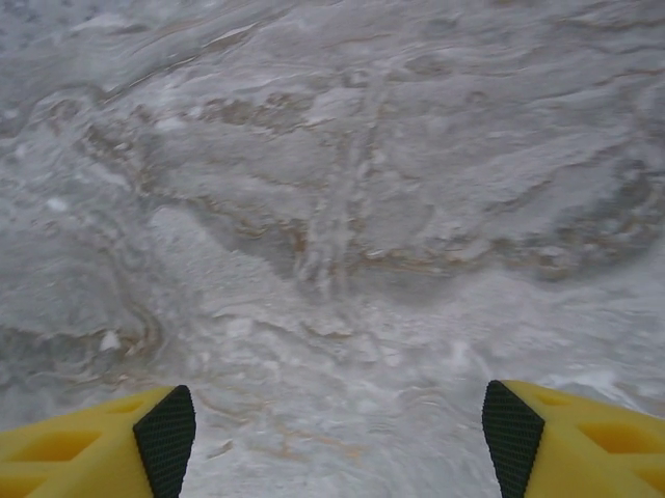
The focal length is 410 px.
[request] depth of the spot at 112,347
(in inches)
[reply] 14.3
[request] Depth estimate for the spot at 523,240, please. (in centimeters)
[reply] 27.7
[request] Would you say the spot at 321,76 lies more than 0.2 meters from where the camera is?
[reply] Yes
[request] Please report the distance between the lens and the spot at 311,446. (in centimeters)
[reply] 28.6
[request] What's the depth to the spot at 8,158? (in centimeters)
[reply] 48.6
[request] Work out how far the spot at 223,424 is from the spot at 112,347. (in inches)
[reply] 5.3
